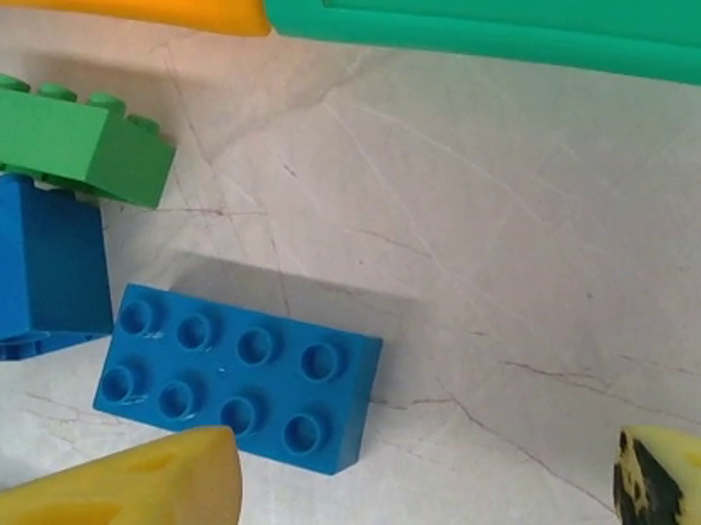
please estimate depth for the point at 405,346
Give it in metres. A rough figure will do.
0.17 m
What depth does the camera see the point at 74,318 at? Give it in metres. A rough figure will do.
0.18 m
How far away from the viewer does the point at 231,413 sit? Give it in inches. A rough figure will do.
6 in
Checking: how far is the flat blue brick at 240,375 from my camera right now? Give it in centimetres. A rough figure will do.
16 cm
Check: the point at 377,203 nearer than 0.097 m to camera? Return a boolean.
False
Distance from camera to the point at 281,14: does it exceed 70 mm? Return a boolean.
True
